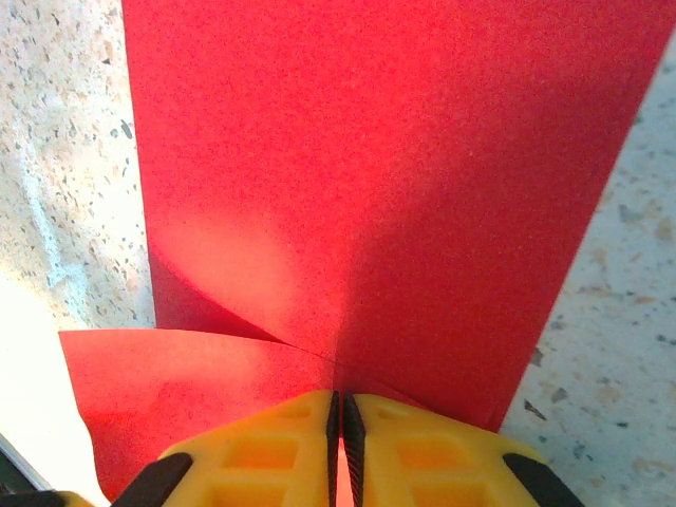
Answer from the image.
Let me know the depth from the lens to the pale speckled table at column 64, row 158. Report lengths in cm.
Estimated at 12.6 centimeters.
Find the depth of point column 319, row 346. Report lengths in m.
Depth: 0.091 meters.
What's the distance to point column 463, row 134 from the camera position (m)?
Roughly 0.061 meters from the viewpoint.
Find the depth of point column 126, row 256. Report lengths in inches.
It's 4.9 inches away.
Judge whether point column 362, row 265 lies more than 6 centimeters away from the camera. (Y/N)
Y.
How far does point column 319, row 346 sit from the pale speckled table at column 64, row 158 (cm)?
Just about 10.0 centimeters.
